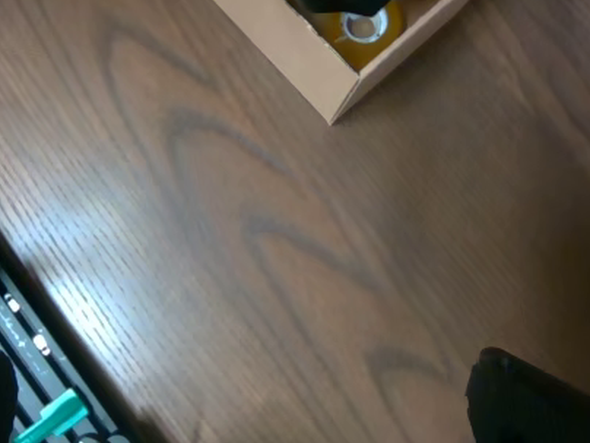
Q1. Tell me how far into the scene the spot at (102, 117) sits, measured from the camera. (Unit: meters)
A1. 0.353 meters

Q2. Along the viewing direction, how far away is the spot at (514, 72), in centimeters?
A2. 38.9 centimeters

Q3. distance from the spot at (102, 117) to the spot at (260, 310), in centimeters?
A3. 19.2 centimeters

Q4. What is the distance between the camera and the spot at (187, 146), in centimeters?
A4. 35.9 centimeters

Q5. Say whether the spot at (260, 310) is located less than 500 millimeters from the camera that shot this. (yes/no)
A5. Yes

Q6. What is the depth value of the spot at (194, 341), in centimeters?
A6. 35.0 centimeters

